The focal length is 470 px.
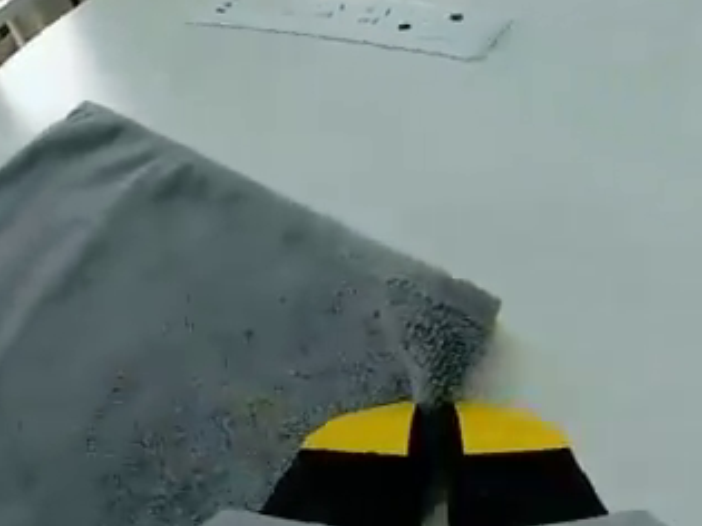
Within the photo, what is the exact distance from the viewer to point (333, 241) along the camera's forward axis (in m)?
0.166

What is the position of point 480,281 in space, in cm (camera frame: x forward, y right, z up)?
(15.5, 4.3, -0.7)

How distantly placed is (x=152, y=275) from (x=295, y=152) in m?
0.088

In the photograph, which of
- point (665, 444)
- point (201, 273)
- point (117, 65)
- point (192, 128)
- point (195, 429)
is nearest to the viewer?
point (665, 444)

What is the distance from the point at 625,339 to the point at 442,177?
0.097 metres

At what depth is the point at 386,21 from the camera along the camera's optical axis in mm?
280

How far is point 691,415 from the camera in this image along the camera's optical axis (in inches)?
4.23

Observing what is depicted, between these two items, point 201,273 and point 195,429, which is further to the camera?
point 201,273

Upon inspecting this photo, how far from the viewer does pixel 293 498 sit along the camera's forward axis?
0.077 meters

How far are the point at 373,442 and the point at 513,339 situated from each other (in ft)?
0.216

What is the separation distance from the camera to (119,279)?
18.6 centimetres

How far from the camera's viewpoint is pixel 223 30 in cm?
33.7

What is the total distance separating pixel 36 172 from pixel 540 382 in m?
0.306

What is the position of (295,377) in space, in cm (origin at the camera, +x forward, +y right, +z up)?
(14.1, -1.7, -3.5)

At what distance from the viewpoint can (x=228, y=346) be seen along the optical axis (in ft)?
0.506

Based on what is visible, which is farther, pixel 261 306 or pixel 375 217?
pixel 375 217

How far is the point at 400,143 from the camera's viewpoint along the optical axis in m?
0.205

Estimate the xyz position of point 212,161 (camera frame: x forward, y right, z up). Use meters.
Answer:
(0.219, -0.068, 0.047)

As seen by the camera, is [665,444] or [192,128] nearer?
[665,444]

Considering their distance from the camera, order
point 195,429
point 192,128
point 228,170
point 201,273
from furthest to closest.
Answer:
point 192,128
point 228,170
point 201,273
point 195,429

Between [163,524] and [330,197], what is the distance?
14.2 centimetres

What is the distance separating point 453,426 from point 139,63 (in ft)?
1.236

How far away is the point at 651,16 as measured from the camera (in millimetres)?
222
